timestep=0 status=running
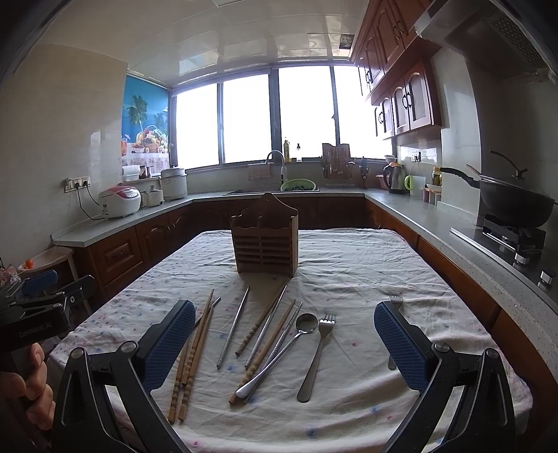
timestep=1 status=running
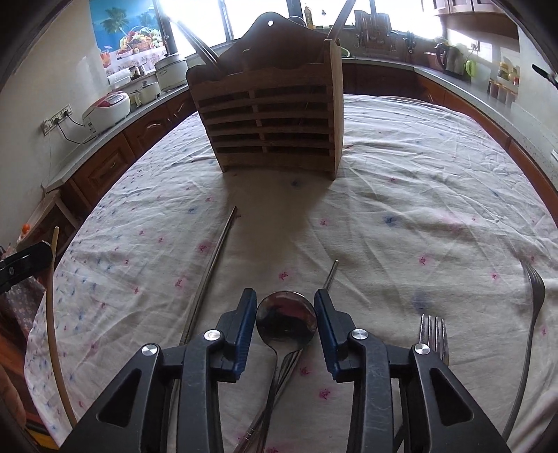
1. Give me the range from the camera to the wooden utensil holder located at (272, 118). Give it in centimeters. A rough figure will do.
18
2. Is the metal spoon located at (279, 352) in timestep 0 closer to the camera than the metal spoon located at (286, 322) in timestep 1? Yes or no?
No
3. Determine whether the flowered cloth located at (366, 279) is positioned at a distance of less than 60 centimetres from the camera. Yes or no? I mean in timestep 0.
Yes
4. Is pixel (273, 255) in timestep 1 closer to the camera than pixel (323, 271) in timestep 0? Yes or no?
Yes
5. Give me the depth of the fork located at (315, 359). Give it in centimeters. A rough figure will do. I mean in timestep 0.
26
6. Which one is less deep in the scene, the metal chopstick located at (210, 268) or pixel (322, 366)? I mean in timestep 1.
pixel (322, 366)
